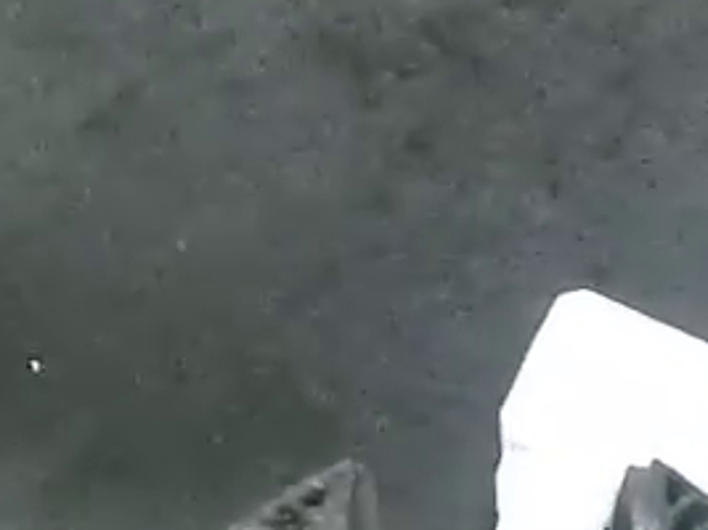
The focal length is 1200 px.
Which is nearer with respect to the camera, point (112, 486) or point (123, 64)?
point (112, 486)

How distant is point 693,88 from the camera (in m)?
0.190

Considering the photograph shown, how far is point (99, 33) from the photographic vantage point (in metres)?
0.200

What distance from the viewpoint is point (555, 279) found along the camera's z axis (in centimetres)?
17.9

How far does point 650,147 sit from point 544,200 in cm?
1.9

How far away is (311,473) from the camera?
171 mm

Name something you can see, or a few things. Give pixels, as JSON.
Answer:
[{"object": "plug", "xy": [685, 451]}]

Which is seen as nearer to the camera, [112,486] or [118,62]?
[112,486]

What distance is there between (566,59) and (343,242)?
0.155 feet

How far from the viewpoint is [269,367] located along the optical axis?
0.580ft

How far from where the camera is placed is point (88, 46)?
19.9 cm

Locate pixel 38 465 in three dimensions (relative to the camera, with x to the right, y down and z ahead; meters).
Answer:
(-0.045, 0.029, 0.174)

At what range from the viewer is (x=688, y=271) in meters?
0.178

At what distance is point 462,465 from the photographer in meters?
0.170

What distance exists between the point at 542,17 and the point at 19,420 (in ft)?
0.335

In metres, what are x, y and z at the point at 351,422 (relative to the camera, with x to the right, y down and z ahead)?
(0.000, 0.023, 0.173)

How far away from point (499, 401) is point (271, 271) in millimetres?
39
